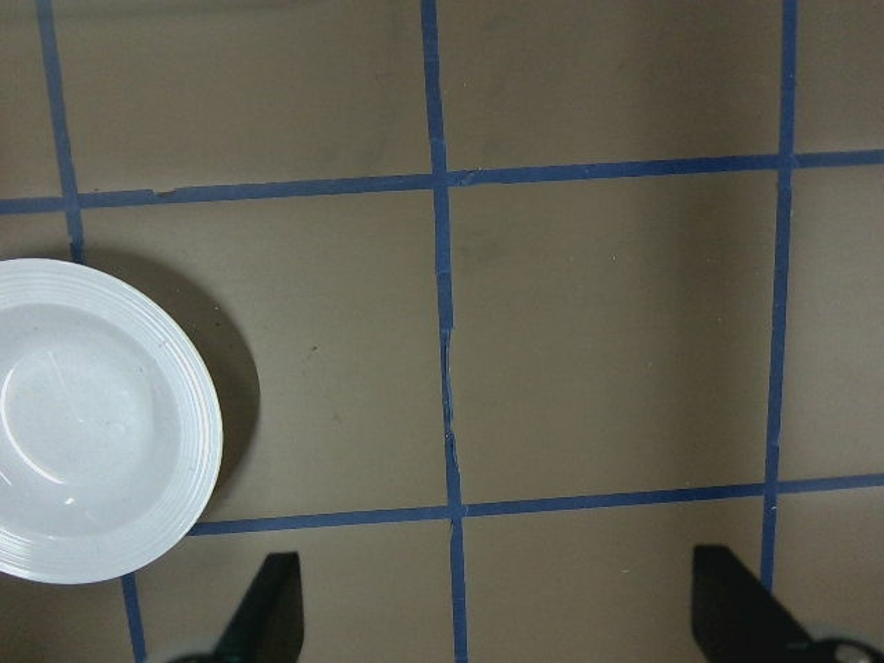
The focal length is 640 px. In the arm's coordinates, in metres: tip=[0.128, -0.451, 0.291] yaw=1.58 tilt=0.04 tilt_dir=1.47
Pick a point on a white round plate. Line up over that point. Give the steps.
White round plate: pixel (112, 413)
Where the gripper would land: (447, 365)
Error right in the image ~ -0.234 m
Error up in the image ~ -0.026 m
Image right, in the arm's axes = (cos(yaw), sin(yaw)) = (cos(1.58), sin(1.58)) = (-0.009, 1.000)
Image up, in the arm's axes = (-sin(yaw), cos(yaw)) = (-1.000, -0.009)
Move = error right * image right + error up * image up = -0.234 * (-0.009, 1.000) + (-0.026) * (-1.000, -0.009) = (0.028, -0.234) m
Goal = tip + move = (0.128, -0.451) + (0.028, -0.234) = (0.156, -0.685) m
Length of the move = sqrt(0.028**2 + (-0.234)**2) = 0.236 m
Already lined up (within 0.02 m)? 0.236 >= 0.02, so no
